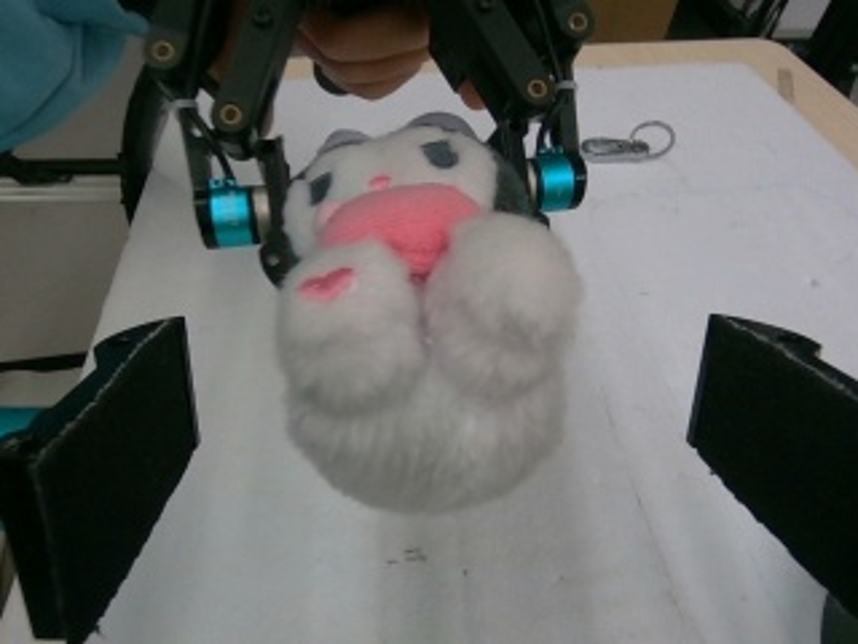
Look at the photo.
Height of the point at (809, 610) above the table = 0.000 m.
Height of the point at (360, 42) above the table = 0.162 m.
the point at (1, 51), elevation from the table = 0.116 m.
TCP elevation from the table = 0.153 m.
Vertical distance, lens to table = 0.242 m.
